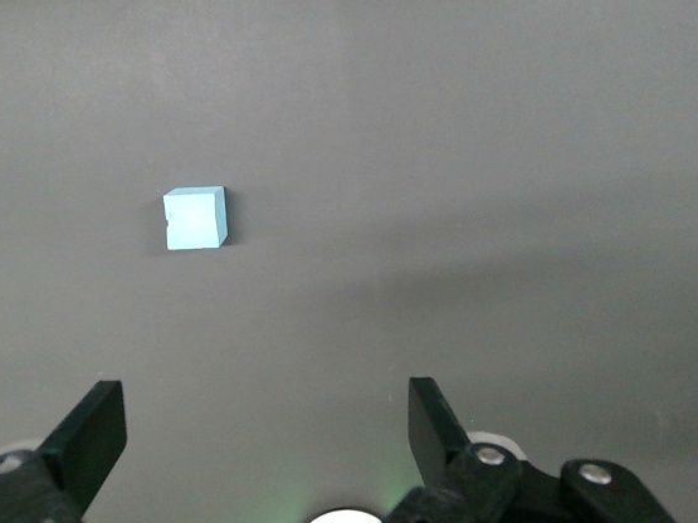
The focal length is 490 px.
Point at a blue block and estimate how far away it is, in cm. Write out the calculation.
Pixel: (193, 209)
Edge pixels: (193, 188), (197, 248)
Apparent size = sqrt((197 - 193)**2 + (248 - 188)**2) = 60 px
Physical size ~ 6.7 cm
Depth = focal length * physical size / apparent size = 490 * 6.7 / 60 = 54.7 cm
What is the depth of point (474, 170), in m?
0.58
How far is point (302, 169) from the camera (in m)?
0.58
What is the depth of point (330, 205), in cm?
59.2
